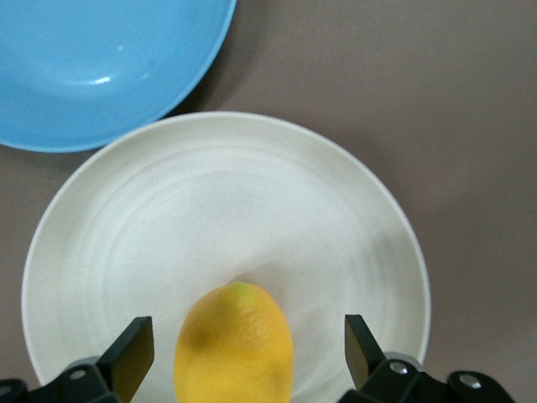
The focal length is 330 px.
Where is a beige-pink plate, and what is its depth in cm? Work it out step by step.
Location: (252, 192)
Endpoints: (27, 257), (423, 257)
Size in pixels = 423 - 27 = 396 px
Actual size: about 20.8 cm
Depth = focal length * actual size / size in pixels = 330 * 20.8 / 396 = 17.3 cm
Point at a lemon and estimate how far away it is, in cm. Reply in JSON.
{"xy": [235, 349], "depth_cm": 15.3}
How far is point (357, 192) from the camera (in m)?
0.175
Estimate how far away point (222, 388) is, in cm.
15.1
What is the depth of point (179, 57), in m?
0.179
